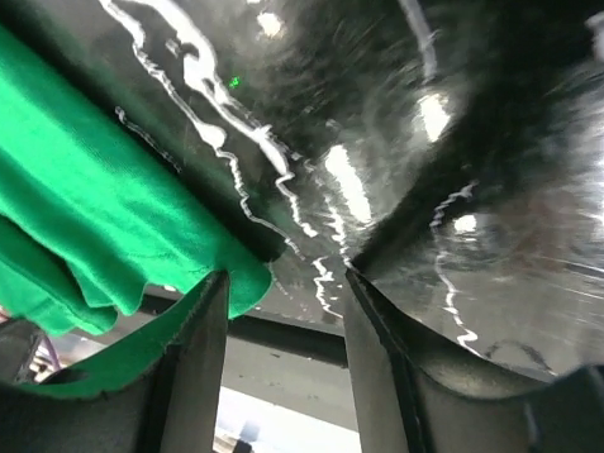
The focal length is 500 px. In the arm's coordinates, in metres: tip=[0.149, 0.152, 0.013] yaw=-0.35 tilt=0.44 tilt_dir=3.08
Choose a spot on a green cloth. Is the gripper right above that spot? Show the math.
Green cloth: pixel (13, 177)
Going straight down, the gripper lands at: (296, 258)
Offset right in the picture ≈ -0.102 m
Offset up in the picture ≈ 0.000 m
Picture right, in the arm's axes = (cos(yaw), sin(yaw)) = (cos(-0.35), sin(-0.35)) = (0.939, -0.343)
Picture up, in the arm's axes = (-sin(yaw), cos(yaw)) = (0.343, 0.939)
Move = offset right × picture right + offset up × picture up = -0.102 × (0.939, -0.343) + 0.000 × (0.343, 0.939) = (-0.096, 0.035) m
New position = tip + move = (0.149, 0.152) + (-0.096, 0.035) = (0.053, 0.187) m
Distance to move = √((-0.096)² + 0.035²) = 0.102 m
Lined up (within 0.02 m)? 0.102 ≥ 0.02, so no
